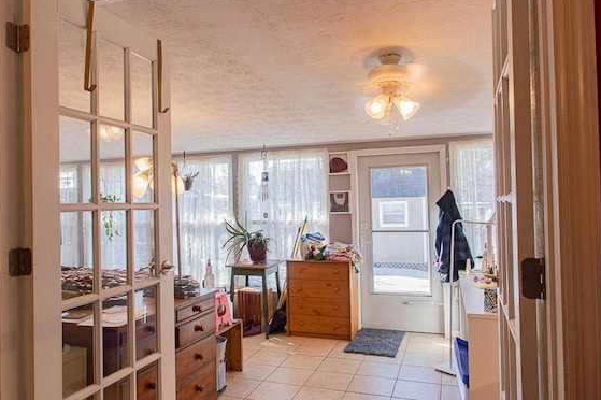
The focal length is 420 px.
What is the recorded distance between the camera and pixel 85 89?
1.42 m

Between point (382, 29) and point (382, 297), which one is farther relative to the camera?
point (382, 297)

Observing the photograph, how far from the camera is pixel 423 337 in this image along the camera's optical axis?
449 centimetres

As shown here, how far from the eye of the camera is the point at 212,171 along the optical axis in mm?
5508

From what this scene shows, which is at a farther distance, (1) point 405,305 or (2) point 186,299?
(1) point 405,305

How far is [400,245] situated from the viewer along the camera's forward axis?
4776 mm

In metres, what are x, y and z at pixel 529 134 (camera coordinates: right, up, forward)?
(0.50, 0.14, 0.91)

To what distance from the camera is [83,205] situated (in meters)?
1.41

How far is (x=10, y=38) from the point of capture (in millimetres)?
1198

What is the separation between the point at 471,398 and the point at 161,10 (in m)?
2.43

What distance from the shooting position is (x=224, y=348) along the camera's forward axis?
323cm

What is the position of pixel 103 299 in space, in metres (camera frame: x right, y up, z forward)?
(-0.70, -0.35, 1.50)

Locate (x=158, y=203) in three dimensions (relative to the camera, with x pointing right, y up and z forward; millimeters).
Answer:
(-595, -15, 1772)

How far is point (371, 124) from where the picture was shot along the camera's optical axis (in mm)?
3906

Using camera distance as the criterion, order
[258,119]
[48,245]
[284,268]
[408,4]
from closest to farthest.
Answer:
[48,245], [408,4], [258,119], [284,268]

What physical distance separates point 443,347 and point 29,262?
3.86 metres

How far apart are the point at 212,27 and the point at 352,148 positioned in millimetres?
3248

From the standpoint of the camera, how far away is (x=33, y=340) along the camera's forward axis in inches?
48.5

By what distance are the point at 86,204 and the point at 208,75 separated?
125 centimetres

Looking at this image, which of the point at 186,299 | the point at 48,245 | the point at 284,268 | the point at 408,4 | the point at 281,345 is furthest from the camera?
the point at 284,268

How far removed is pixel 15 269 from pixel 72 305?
0.79 feet

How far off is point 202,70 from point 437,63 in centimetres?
130

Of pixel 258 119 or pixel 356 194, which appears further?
pixel 356 194
